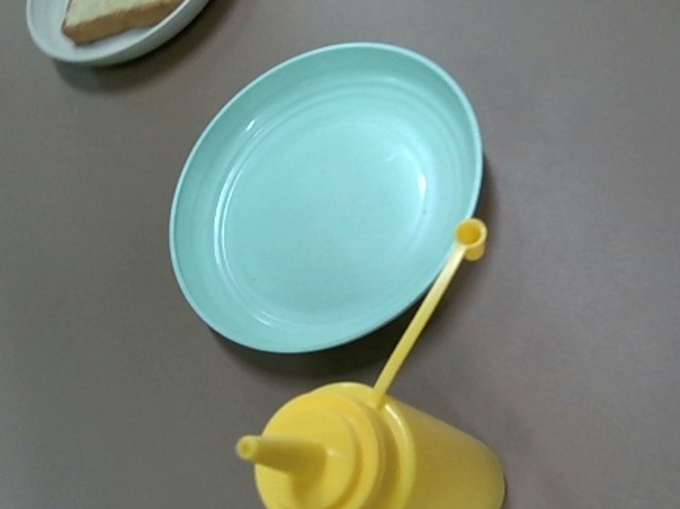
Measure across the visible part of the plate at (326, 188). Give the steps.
Physical size ≈ 19.6 cm
Opposite edges: (241, 343), (404, 51)
Size in the image = √((404 - 241)² + (343 - 51)²) = 334 px
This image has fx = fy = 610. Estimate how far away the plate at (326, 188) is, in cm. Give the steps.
Depth = focal length × physical size / size in the image = 610 × 19.6 / 334 = 35.8 cm
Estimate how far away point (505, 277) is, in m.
0.323
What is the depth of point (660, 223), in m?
0.306
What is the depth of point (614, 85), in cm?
33.8
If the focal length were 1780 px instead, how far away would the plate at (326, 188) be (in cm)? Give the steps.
Depth = focal length × physical size / size in the image = 1780 × 19.6 / 334 = 104.5 cm
